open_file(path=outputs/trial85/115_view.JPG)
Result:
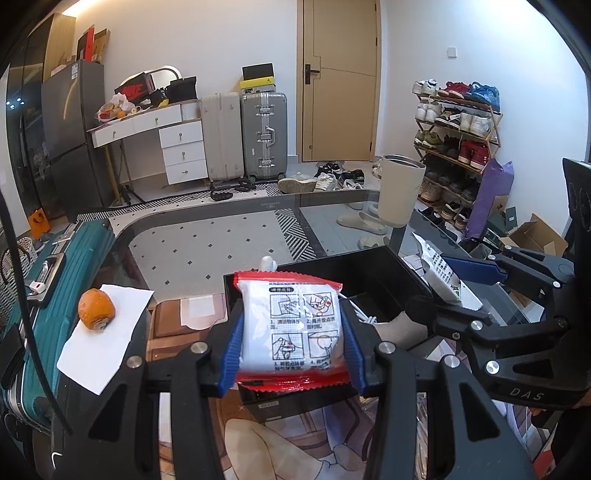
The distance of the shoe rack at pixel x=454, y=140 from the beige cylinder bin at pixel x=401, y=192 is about 140 cm.
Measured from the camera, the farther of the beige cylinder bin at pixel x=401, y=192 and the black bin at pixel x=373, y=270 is the beige cylinder bin.
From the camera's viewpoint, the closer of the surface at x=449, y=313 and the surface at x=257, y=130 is the surface at x=449, y=313.
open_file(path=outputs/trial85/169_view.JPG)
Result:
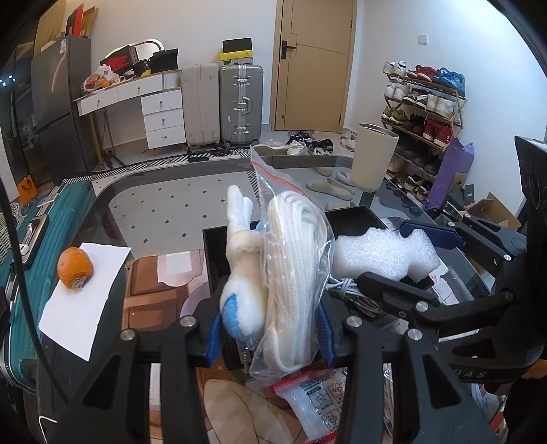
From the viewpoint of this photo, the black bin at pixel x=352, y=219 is 22 cm away.
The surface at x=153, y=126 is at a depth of 138 cm.
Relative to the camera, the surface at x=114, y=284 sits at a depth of 20 cm.
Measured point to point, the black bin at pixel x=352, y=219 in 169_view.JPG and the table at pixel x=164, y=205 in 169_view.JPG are 30 cm apart.
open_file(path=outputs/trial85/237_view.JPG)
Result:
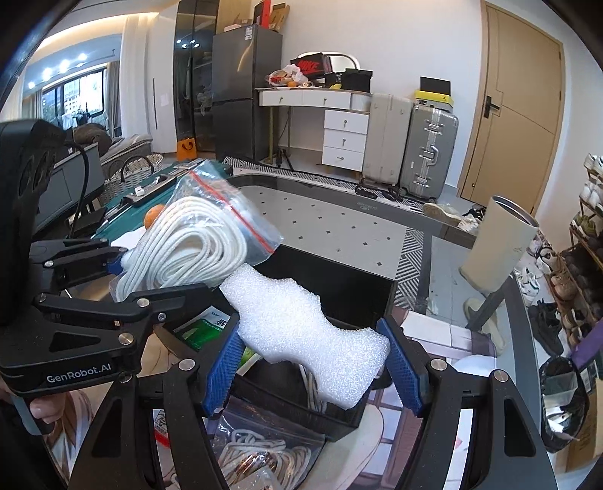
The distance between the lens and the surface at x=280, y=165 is 201 cm.
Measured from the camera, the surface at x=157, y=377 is 6 cm away.
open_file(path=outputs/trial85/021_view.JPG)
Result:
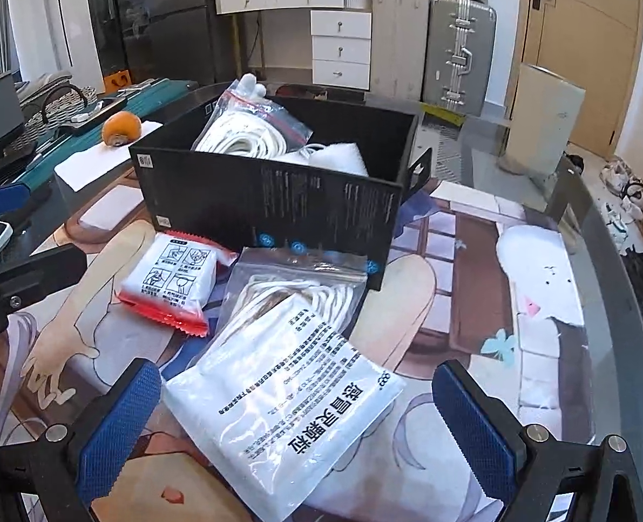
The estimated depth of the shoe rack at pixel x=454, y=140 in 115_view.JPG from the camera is 118 cm.
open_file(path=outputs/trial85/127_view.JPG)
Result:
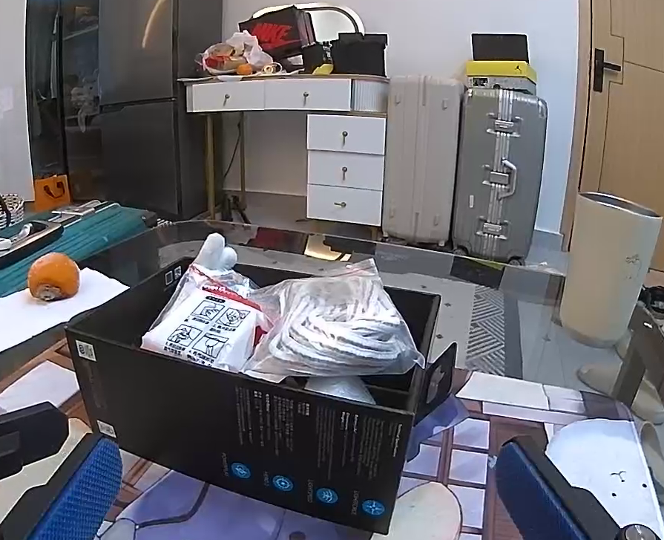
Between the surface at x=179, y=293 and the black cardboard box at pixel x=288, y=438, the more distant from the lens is the surface at x=179, y=293.
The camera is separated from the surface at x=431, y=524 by 19 cm.
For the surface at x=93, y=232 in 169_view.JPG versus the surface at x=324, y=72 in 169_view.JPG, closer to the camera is the surface at x=93, y=232 in 169_view.JPG.
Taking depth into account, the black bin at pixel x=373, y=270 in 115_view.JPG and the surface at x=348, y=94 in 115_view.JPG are 237 cm apart.
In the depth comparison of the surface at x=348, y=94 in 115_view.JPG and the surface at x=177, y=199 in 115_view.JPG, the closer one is the surface at x=177, y=199 in 115_view.JPG.
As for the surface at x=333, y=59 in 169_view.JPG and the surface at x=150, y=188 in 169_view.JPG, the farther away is the surface at x=333, y=59 in 169_view.JPG.
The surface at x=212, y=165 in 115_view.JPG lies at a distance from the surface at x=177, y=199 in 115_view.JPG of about 39 cm.
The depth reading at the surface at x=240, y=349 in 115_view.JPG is 9 cm.
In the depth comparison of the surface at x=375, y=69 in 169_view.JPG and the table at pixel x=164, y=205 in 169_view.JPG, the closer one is the table at pixel x=164, y=205 in 169_view.JPG.
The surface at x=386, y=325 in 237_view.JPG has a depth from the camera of 10 cm.
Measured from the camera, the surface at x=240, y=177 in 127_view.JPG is 256 cm away.
